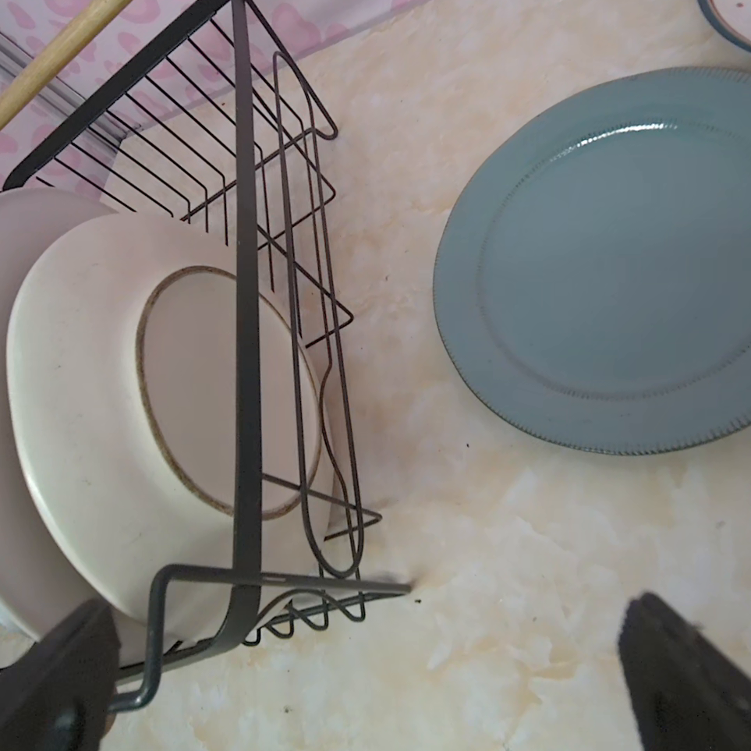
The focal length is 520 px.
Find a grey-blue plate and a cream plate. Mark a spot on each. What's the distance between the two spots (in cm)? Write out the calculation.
Grey-blue plate: pixel (661, 250), depth ~ 29.4 cm
Cream plate: pixel (121, 321), depth ~ 22.3 cm
Gap across the image ~ 27.3 cm
Depth gap = 29.4 - 22.3 = 7.1 cm
Straight-line distance = sqrt(gap across the image**2 + depth gap**2) = sqrt(27.3**2 + 7.1**2) = 28.2 cm
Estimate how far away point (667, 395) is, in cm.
26.1
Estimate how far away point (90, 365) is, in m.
0.21
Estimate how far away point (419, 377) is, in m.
0.36
